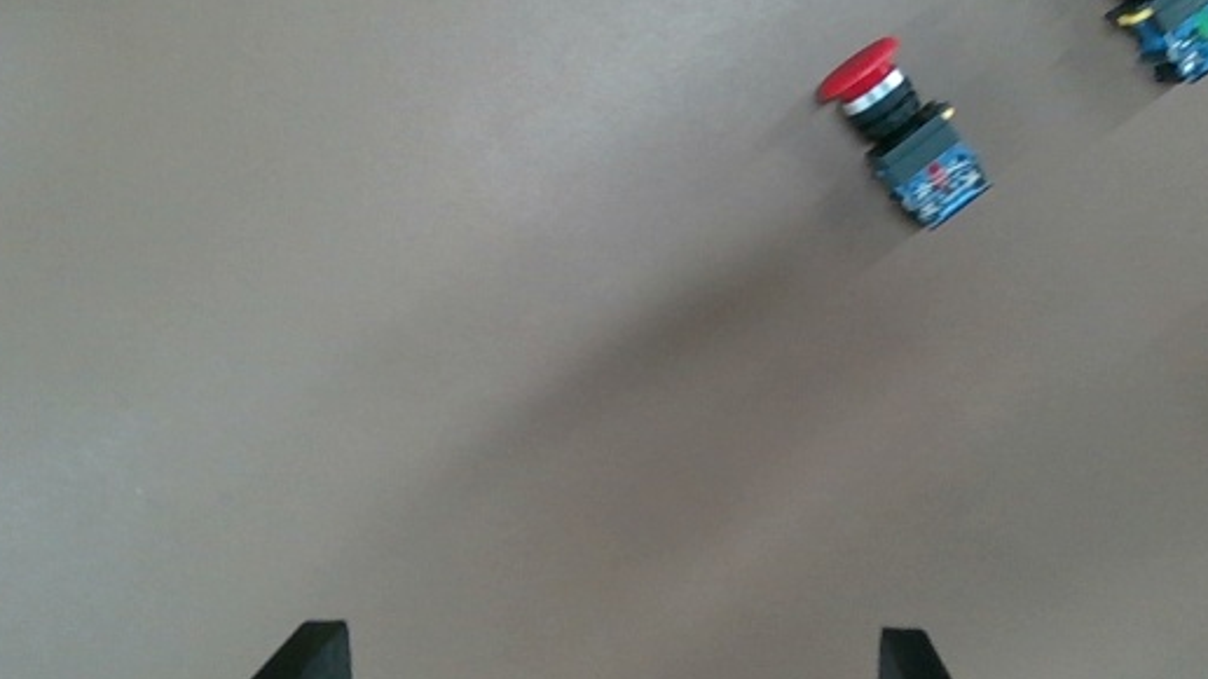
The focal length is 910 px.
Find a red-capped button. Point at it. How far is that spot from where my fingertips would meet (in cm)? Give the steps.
Where the fingertips would meet: pixel (622, 652), depth: about 16.4 cm
Red-capped button: pixel (872, 62), depth: about 37.3 cm
Forward = object depth - fingertip depth = 37.3 - 16.4 = 20.9 cm
Right of the fingertips: about 8.9 cm
Down from the fingertips: about -16.7 cm
Total distance = sqrt(forward^2 + right^2 + down^2) = sqrt(20.9^2 + 8.9^2 + (-16.7)^2) = 28.2 cm
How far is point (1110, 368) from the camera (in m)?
0.435
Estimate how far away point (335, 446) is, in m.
0.443
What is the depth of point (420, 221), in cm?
41.8
